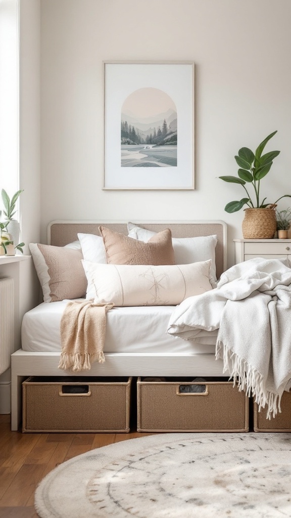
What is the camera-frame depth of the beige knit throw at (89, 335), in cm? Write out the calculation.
Edges: (85, 299), (85, 369)
Actual span across the line of sight: about 34.8 cm
Span in the image = 369 - 299 = 70 px
Focal length: about 490 px
Distance from the camera = focal length * actual span / span in the image = 490 * 34.8 / 70 = 243.6 cm
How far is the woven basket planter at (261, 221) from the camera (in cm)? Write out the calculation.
Edges: (241, 223), (276, 223)
Actual span across the line of sight: about 22.9 cm
Span in the image = 276 - 241 = 35 px
Distance from the camera = focal length * actual span / span in the image = 490 * 22.9 / 35 = 320.6 cm
